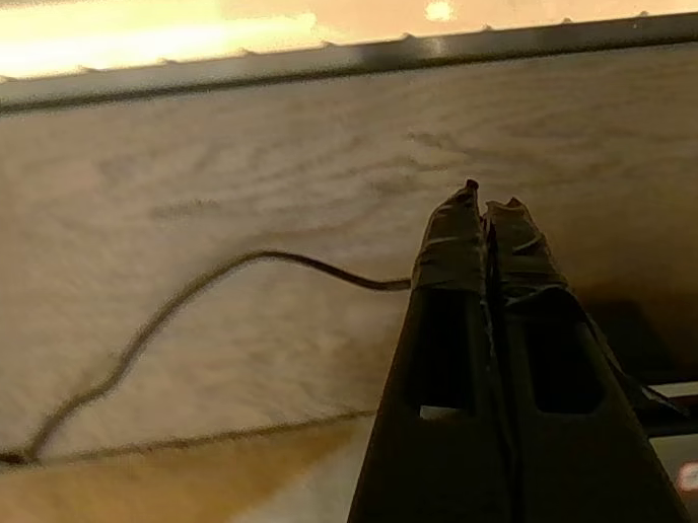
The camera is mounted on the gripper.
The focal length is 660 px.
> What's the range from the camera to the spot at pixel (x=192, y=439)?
roughly 26.9 inches
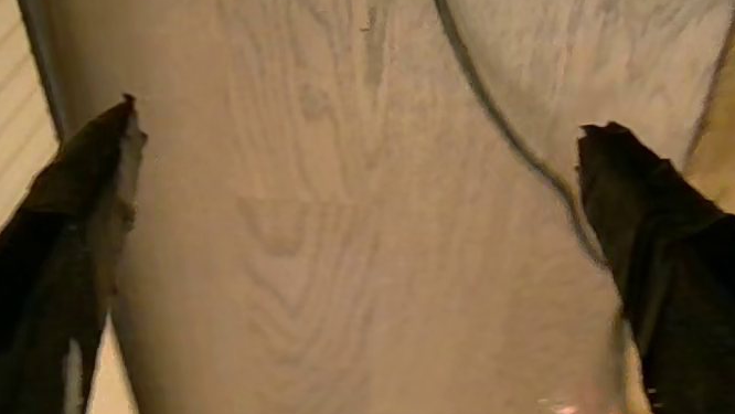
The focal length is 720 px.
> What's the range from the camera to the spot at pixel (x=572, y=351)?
roughly 27.6 inches
